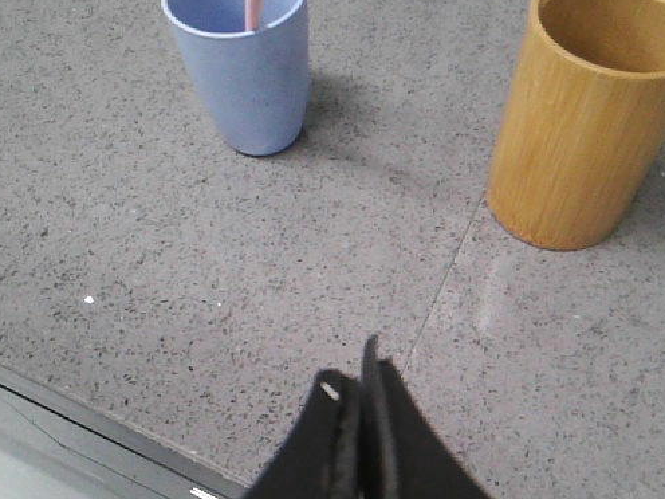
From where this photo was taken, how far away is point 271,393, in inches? 13.4 inches
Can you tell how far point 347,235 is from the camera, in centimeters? 39.3 centimeters
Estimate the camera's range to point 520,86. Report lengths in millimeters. 312 millimeters
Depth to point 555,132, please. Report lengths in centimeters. 30.7 centimeters
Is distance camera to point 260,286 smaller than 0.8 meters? yes
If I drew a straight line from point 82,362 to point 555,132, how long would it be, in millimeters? 267 millimeters
